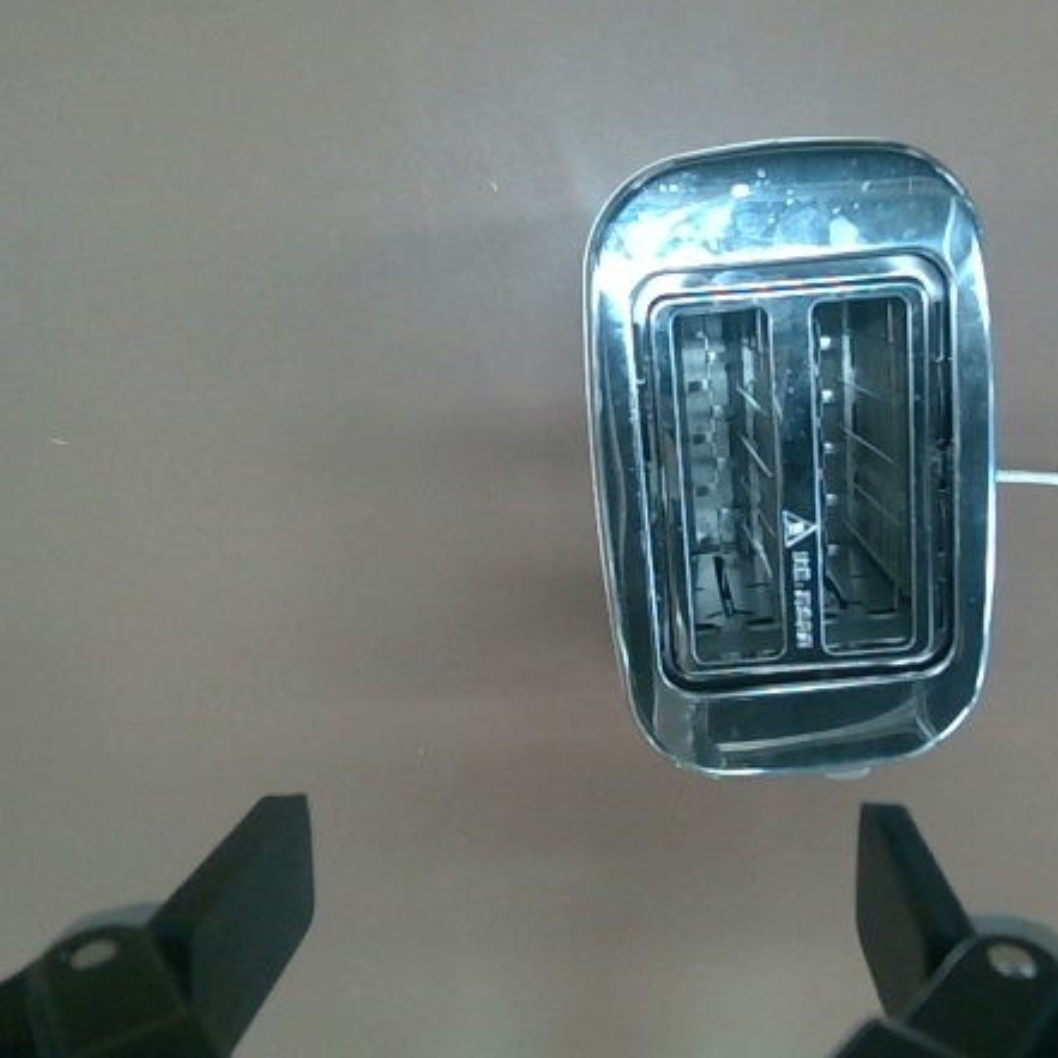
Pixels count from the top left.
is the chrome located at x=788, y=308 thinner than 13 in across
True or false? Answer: true
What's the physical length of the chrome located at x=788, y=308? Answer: around 9.8 in
